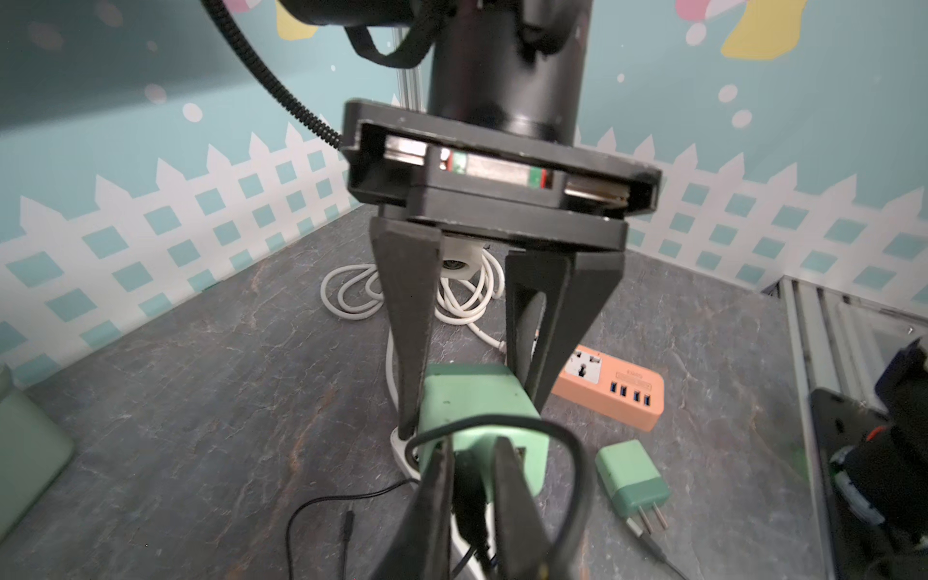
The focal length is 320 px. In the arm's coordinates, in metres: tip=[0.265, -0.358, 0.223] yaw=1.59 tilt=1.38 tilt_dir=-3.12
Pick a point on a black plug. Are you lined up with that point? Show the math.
Black plug: at (470, 482)
Going straight down, the gripper lands at: (468, 464)
Gap right in the picture ≈ 0.001 m
Gap up in the picture ≈ -0.007 m
Picture right, in the arm's axes = (cos(yaw), sin(yaw)) = (cos(1.59), sin(1.59)) = (-0.019, 1.000)
Picture up, in the arm's axes = (-sin(yaw), cos(yaw)) = (-1.000, -0.019)
Move = gap right · picture right + gap up · picture up = 0.001 · (-0.019, 1.000) + (-0.007) · (-1.000, -0.019) = (0.007, 0.001) m
Target = tip + move = (0.265, -0.358) + (0.007, 0.001) = (0.272, -0.357) m
Distance to move = √(0.007² + 0.001²) = 0.007 m
Lined up (within 0.02 m)? 0.007 < 0.02, so yes
